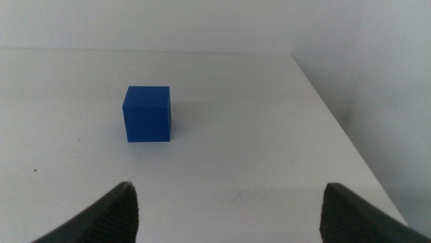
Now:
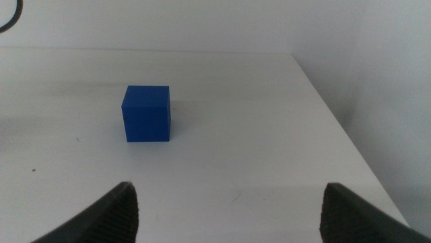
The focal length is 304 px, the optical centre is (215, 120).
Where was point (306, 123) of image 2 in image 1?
[306, 123]
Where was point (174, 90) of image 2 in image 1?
[174, 91]
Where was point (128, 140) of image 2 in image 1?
[129, 141]
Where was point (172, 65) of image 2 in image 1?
[173, 66]
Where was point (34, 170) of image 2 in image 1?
[35, 170]
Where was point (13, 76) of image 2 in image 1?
[13, 77]
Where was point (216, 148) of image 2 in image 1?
[216, 148]
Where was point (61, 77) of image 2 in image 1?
[62, 77]
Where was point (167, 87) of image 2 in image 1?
[167, 88]
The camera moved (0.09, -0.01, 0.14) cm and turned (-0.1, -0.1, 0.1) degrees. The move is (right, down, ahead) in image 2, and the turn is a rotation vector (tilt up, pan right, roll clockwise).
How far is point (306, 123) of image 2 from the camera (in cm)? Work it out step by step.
Same point in image 1: (306, 123)
Lens distortion: small
Without the rotation = (306, 123) rotated by (0.1, 0.1, -0.1) degrees = (307, 122)
Shift in x = 307 − 306 = 1 px, too small to triangulate
Depth ≈ 43.8 cm
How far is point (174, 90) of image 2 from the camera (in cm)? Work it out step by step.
Same point in image 1: (174, 91)
Lens distortion: small
Without the rotation = (174, 91) rotated by (0.1, 0.1, -0.1) degrees = (174, 91)
Shift in y = 91 − 90 = 1 px, too small to triangulate
Depth ≈ 49.9 cm
